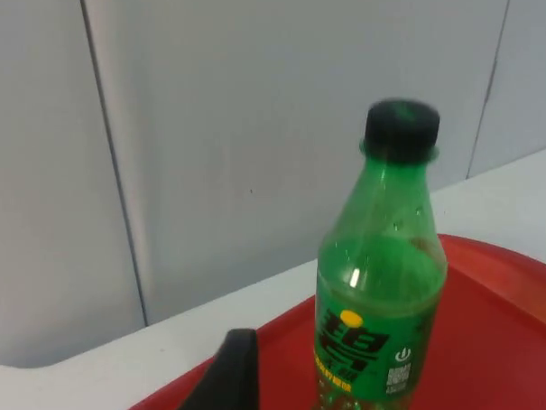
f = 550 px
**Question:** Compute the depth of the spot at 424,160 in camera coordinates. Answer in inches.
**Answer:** 9.0 inches

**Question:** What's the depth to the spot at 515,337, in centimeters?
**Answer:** 45.0 centimeters

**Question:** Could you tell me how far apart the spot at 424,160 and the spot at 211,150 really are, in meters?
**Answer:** 0.242 meters

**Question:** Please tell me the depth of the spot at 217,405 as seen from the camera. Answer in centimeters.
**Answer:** 8.2 centimeters

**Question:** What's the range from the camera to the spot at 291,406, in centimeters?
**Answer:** 39.3 centimeters

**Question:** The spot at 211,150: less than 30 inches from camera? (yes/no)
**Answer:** yes

